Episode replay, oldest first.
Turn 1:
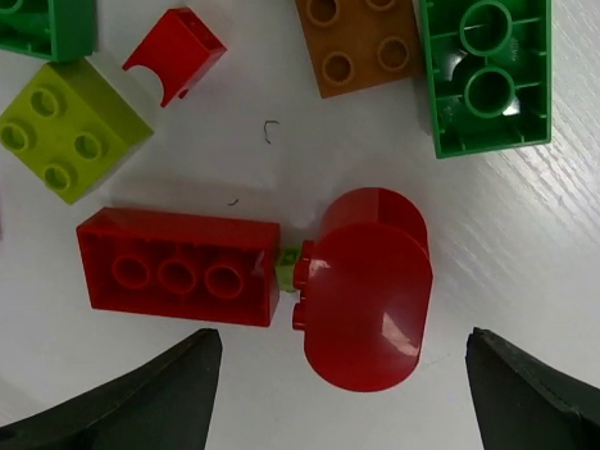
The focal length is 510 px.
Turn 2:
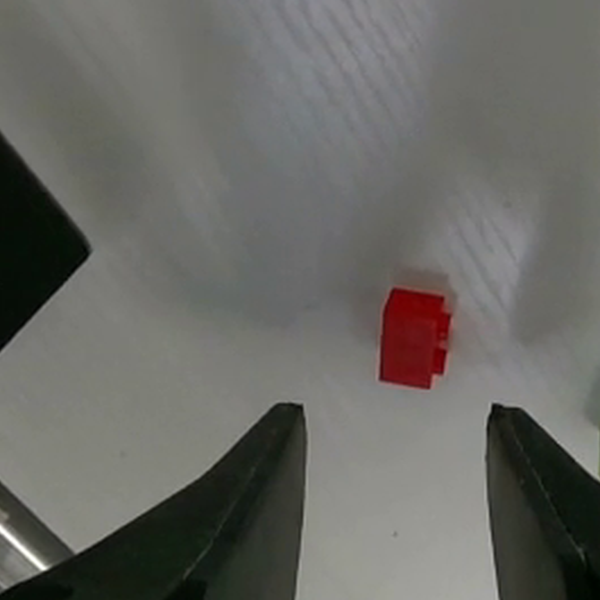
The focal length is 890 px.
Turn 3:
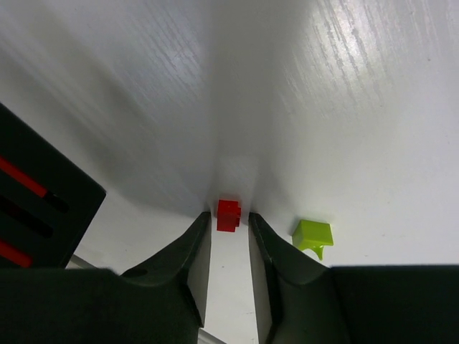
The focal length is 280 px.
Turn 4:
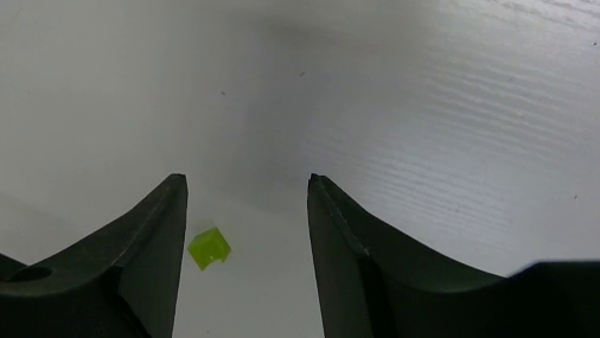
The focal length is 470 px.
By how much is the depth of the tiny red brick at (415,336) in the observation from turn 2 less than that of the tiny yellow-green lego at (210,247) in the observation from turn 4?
3.9in
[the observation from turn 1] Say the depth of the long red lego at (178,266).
approx. 6.8in
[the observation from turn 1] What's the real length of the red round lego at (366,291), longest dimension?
approx. 2.7in
